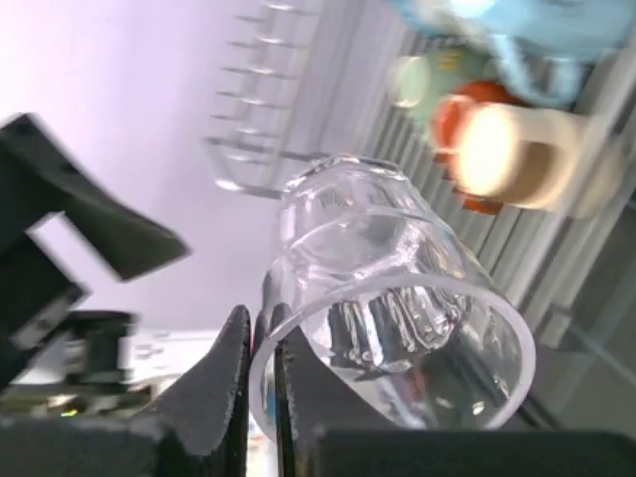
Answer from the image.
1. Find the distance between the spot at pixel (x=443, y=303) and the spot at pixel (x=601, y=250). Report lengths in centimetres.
37.0 centimetres.
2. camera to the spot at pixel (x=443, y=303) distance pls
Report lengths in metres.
0.149 metres.
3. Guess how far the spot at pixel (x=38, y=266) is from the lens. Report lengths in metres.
0.293 metres.
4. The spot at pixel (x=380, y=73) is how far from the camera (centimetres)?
77.3 centimetres.
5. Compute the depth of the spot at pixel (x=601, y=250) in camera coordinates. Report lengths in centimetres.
46.6 centimetres.
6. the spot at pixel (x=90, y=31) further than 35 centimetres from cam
Yes.
